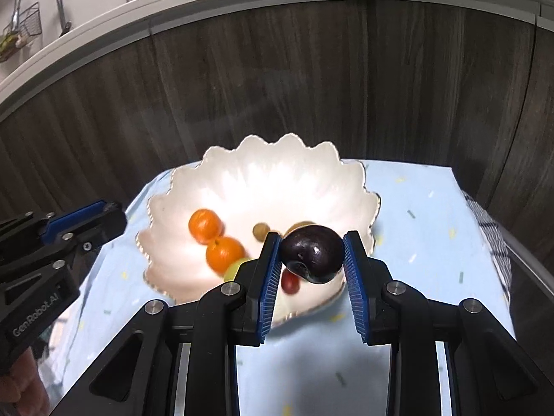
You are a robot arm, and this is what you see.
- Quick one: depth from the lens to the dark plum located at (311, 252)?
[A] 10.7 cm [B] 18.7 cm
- [A]
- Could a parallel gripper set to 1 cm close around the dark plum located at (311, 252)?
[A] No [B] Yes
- [A]
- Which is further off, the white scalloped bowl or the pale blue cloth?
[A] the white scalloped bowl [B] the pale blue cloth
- [A]
